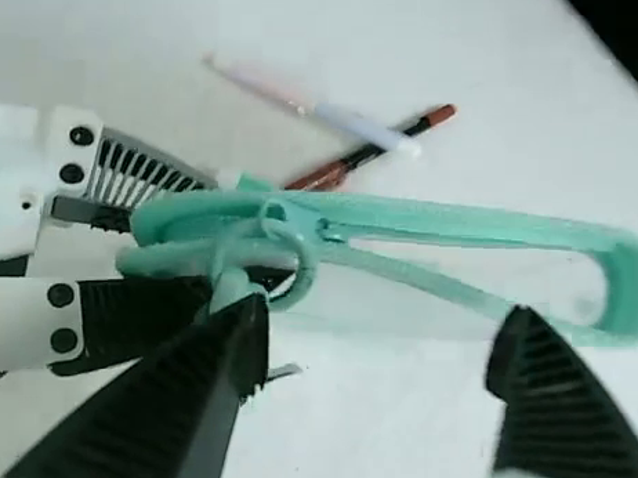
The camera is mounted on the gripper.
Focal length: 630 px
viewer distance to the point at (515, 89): 18.0 in
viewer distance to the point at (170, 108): 14.8 in
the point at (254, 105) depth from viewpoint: 15.5 in
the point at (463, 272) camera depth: 15.7 in
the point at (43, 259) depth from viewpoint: 12.7 in
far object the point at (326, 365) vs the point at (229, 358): the point at (326, 365)
